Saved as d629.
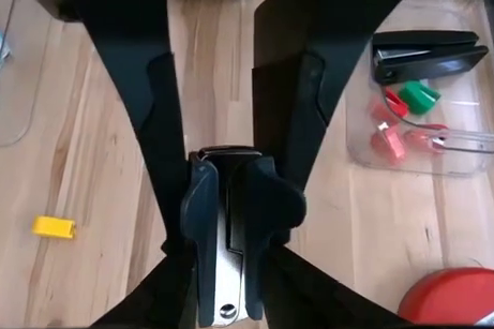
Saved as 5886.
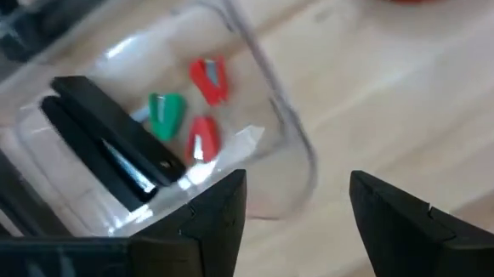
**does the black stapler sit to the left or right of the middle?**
left

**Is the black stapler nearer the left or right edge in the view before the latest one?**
right

